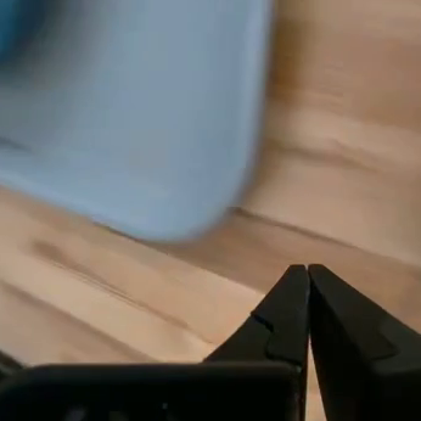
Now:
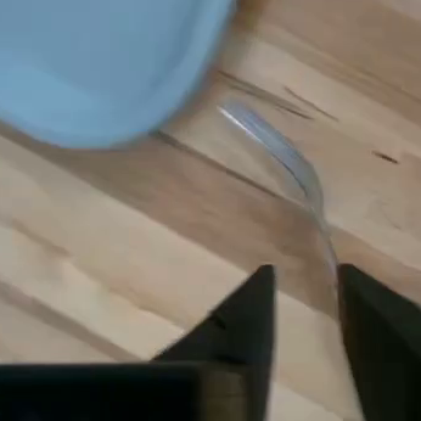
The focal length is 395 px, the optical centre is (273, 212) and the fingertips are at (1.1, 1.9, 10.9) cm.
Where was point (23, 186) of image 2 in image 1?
[146, 274]
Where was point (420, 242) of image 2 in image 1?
out of view
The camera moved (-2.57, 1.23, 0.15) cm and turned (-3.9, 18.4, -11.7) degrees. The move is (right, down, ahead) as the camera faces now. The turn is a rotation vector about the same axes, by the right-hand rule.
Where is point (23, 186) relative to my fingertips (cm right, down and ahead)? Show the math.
In image 1: (146, 274)
Lens distortion: small
With the camera's turn undone = (146, 274) rotated by (3.9, -18.4, 11.7) degrees = (-24, 209)
Shift in x = -24 - 23 = -47 px
Pixels from centre = -24 - 273 = -297 px
Depth = (focal length * move right - pixels from centre * move ahead) / shift = (395 * (-2.57) - (-297) * 0.15) / (-47) = (-1015.15 - (-44.55)) / (-47) = -970.6 / (-47) = 20.7 cm
Right of the camera = (x - centre x) * depth / focal length = (23 - 273) * 20.7 / 395 = -13.1 cm
Down from the camera = (y - centre y) * depth / focal length = (186 - 212) * 20.7 / 395 = -1.4 cm
Offset = (right, down, depth) - fingertips = (-13.1, -1.4, 20.7) - (1.1, 1.9, 10.9) = (-14.2, -3.3, 9.8) cm
Between the fingers? no
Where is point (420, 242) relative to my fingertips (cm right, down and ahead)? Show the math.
In image 1: out of view, so can't triangulate
Estimated depth ~ 17.4 cm
Right of the camera = (x - centre x) * depth / focal length = (420 - 273) * 17.4 / 395 = 6.5 cm
Down from the camera = (y - centre y) * depth / focal length = (242 - 212) * 17.4 / 395 = 1.3 cm
Offset = (right, down, depth) - fingertips = (6.5, 1.3, 17.4) - (1.1, 1.9, 10.9) = (5.4, -0.6, 6.5) cm
Between the fingers? no
